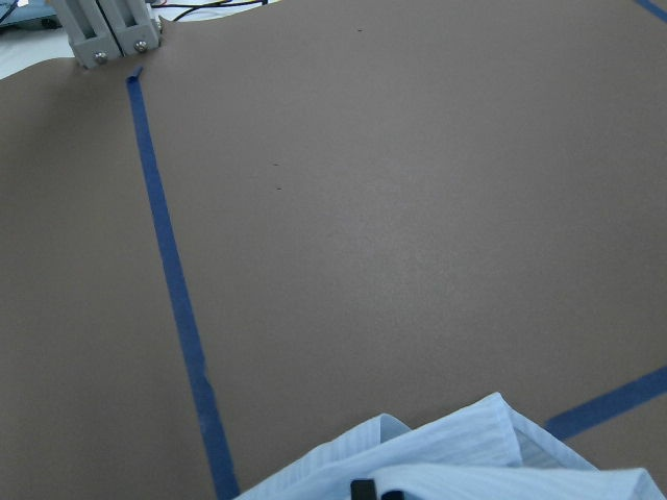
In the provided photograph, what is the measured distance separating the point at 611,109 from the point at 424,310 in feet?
0.648

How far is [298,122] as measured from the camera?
339 mm

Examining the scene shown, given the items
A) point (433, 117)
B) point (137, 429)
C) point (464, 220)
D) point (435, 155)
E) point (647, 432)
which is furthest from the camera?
point (433, 117)

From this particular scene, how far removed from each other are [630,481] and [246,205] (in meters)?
0.233

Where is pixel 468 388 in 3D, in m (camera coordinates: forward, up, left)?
(0.222, -0.064, -0.062)

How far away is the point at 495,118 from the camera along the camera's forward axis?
32.3cm

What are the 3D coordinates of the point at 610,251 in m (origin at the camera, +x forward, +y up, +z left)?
(0.256, -0.002, -0.146)

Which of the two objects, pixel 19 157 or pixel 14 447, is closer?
pixel 14 447

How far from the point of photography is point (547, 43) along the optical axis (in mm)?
365

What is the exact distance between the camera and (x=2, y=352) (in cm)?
25.6

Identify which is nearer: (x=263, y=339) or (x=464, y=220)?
(x=263, y=339)

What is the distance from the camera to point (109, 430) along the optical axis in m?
0.227

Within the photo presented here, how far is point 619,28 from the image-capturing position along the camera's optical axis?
1.207ft

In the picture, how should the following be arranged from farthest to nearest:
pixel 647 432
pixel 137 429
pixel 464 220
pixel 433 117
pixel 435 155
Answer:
pixel 433 117 → pixel 435 155 → pixel 464 220 → pixel 137 429 → pixel 647 432

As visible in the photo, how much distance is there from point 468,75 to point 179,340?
0.269 m

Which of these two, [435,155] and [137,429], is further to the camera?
[435,155]

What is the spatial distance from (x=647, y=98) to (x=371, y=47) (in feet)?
0.654

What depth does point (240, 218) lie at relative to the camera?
294mm

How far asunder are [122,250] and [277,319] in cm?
11.0

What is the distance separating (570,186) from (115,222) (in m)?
0.277

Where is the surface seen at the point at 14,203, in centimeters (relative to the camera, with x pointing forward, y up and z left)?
(31.9, 3.0, 21.3)

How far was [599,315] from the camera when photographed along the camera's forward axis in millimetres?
236

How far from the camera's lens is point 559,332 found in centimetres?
23.3
